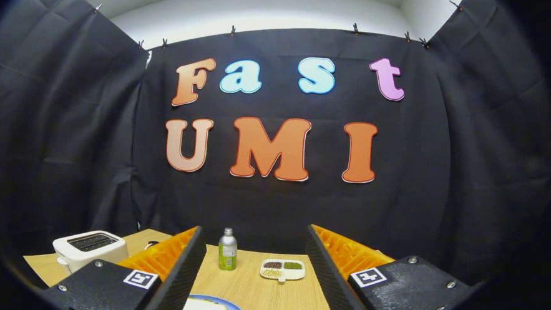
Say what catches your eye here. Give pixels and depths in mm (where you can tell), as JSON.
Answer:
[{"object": "wooden table", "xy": [251, 290], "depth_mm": 497}, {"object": "small green-labelled bottle", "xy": [227, 249], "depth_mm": 613}, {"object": "white divided dish", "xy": [282, 269], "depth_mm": 633}, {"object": "white toaster", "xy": [89, 248]}]

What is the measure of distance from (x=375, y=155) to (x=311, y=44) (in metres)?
0.816

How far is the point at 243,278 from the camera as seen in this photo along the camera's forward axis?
571 millimetres

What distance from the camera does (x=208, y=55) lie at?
1.147 meters

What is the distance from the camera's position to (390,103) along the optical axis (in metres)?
0.924

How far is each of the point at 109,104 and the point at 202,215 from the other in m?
0.985

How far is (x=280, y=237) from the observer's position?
0.922 metres

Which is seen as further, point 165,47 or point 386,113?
point 165,47

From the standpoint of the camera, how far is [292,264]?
683mm

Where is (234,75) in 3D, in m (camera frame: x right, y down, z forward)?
(-0.232, -0.529, 1.083)

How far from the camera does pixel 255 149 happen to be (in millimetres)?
991

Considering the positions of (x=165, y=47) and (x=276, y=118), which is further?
(x=165, y=47)

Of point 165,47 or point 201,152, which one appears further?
point 165,47

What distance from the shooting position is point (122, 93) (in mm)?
1034

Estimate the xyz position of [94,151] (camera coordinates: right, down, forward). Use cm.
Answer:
(-105.1, -0.4, 85.2)

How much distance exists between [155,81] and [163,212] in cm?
103.1

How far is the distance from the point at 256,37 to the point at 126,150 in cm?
119.7

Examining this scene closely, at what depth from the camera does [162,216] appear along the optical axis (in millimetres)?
1091
